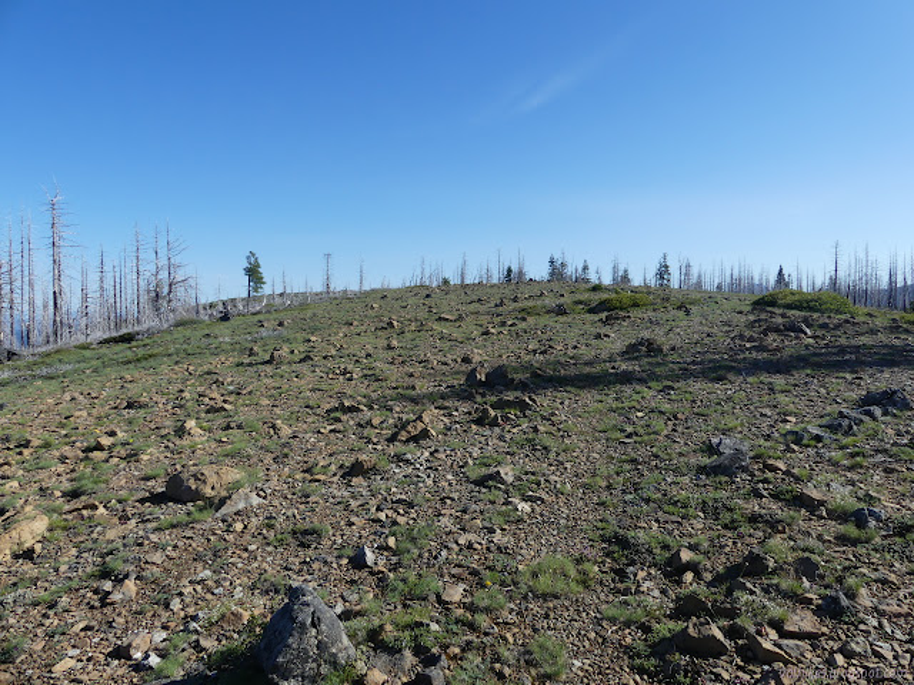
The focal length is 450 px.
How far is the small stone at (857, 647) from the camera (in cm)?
481.2
